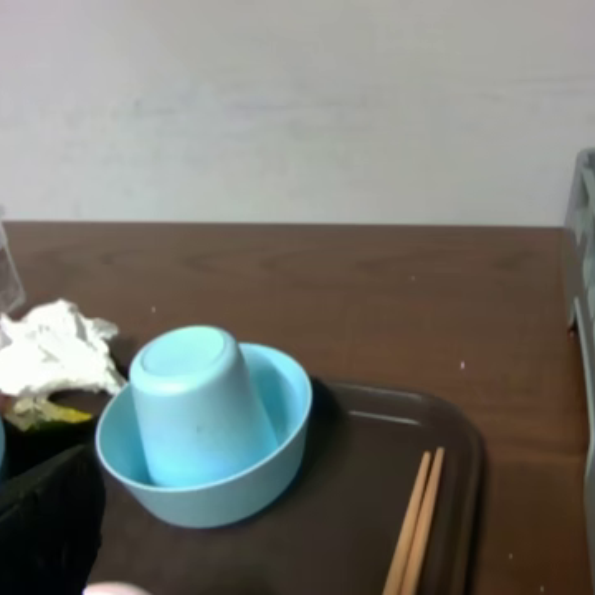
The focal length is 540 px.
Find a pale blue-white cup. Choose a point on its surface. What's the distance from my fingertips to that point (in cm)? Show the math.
Where the fingertips would meet: pixel (349, 492), depth ≈ 9.5 cm
Pale blue-white cup: pixel (207, 430), depth ≈ 26.7 cm
Forward = object depth - fingertip depth = 26.7 - 9.5 = 17.2 cm
Right of the fingertips ≈ -7.1 cm
Down from the fingertips ≈ 3.3 cm
Total distance = √(forward² + right² + down²) = √(17.2² + (-7.1)² + 3.3²) = 18.9 cm
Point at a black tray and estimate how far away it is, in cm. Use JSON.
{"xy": [313, 546], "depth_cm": 27.4}
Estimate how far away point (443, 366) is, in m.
0.399
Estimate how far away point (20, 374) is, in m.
0.382
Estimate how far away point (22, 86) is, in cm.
64.4
